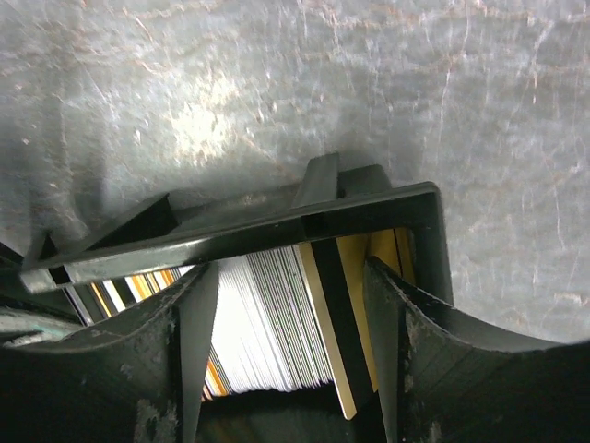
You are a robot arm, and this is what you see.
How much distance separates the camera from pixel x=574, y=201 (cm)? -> Close to 16.7 cm.
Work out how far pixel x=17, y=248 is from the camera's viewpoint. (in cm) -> That's 22.1 cm.
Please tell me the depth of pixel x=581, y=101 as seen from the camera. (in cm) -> About 15.2 cm.
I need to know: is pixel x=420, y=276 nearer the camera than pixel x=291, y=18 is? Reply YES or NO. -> YES.
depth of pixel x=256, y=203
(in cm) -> Estimated at 18.8 cm.
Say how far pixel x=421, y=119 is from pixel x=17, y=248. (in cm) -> I'd say 24.5 cm.
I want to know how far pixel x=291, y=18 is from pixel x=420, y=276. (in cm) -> ~11.9 cm
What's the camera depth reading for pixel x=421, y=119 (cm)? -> Approximately 16.3 cm.
